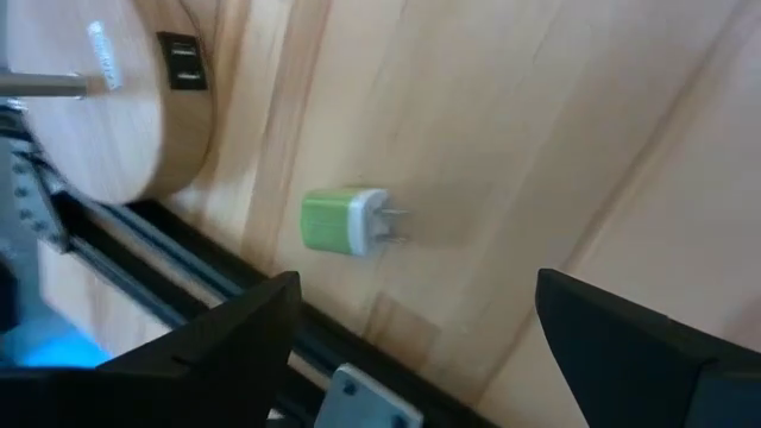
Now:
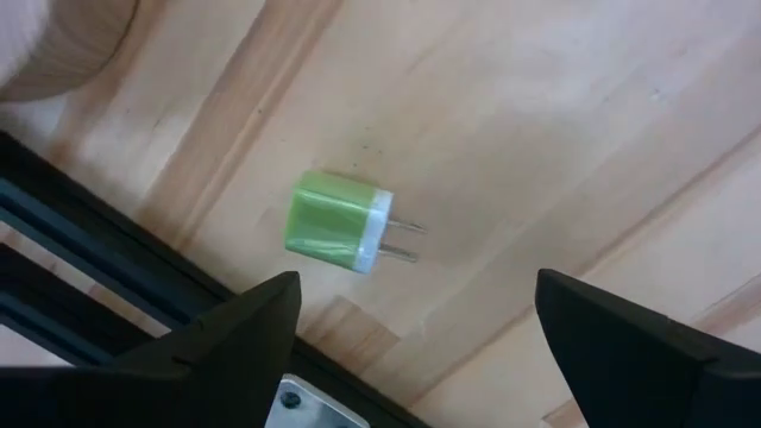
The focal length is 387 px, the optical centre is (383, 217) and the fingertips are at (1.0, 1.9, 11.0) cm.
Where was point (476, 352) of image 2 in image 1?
[517, 340]
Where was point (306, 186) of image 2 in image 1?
[309, 197]
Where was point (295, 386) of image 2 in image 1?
[350, 375]
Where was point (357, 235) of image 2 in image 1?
[344, 225]
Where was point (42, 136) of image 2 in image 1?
[188, 211]
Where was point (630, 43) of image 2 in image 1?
out of view
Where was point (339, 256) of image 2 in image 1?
[339, 245]
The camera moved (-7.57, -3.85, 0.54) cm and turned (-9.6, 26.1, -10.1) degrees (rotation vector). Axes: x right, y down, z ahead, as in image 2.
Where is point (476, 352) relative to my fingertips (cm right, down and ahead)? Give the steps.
Match in image 1: (517, 340)
Lens distortion: small
With the camera's turn undone = (517, 340) rotated by (9.6, -26.1, 10.1) degrees = (318, 272)
Disparity in x = 318 - 476 = -158 px
Pixels from centre = 318 - 383 = -65 px
Depth = (focal length · move right - pixels from centre · move ahead) / disparity = (387 · (-7.57) - (-65) · 0.54) / (-158) = (-2929.59 - (-35.1)) / (-158) = -2894.49 / (-158) = 18.3 cm
Right of the camera = (x - centre x) · depth / focal length = (476 - 383) · 18.3 / 387 = 4.4 cm
Down from the camera = (y - centre y) · depth / focal length = (352 - 217) · 18.3 / 387 = 6.4 cm
Offset = (right, down, depth) - fingertips = (4.4, 6.4, 18.3) - (1.0, 1.9, 11.0) = (3.4, 4.5, 7.3) cm
If I closed now, would that point be between the fingertips? no
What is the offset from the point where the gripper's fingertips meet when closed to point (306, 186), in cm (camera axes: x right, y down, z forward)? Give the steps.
Match in image 1: (309, 197)
Lens distortion: small
With the camera's turn undone = (309, 197) rotated by (9.6, -26.1, 10.1) degrees = (100, 83)
Disparity in x = 100 - 306 = -206 px
Pixels from centre = 100 - 383 = -283 px
Depth = (focal length · move right - pixels from centre · move ahead) / disparity = (387 · (-7.57) - (-283) · 0.54) / (-206) = (-2929.59 - (-152.82)) / (-206) = -2776.77 / (-206) = 13.5 cm
Right of the camera = (x - centre x) · depth / focal length = (306 - 383) · 13.5 / 387 = -2.7 cm
Down from the camera = (y - centre y) · depth / focal length = (186 - 217) · 13.5 / 387 = -1.1 cm
Offset = (right, down, depth) - fingertips = (-2.7, -1.1, 13.5) - (1.0, 1.9, 11.0) = (-3.7, -3.0, 2.5) cm
If I closed now, would that point be between the fingertips? no
